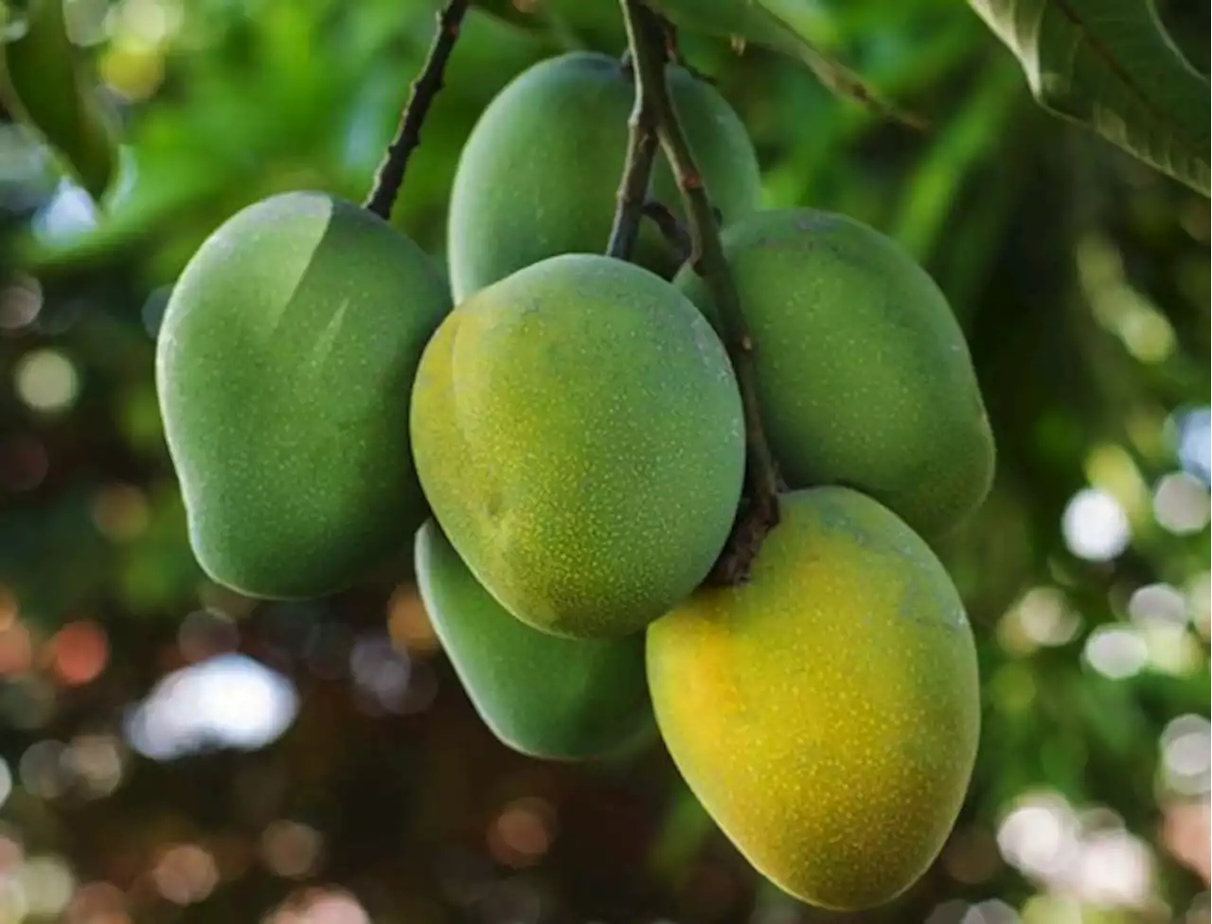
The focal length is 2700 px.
Q1. What width must the gripper clear to close on the green mango seen at (826, 702)? Roughly is fine.
A1. approximately 8 centimeters

Q2. The mango cluster seen at (617, 470) is how far from the camera? Roughly is fine.
A2. approximately 68 centimeters

Q3. I'd like the real length of the mango cluster seen at (617, 470), please. Roughly is fine.
A3. approximately 24 centimeters

Q4. dist the mango cluster seen at (617, 470) to the green mango seen at (826, 702)? Roughly is fine.
A4. approximately 8 centimeters

Q5. Looking at this photo, what's the depth of the green mango seen at (826, 702)? Roughly is fine.
A5. approximately 69 centimeters

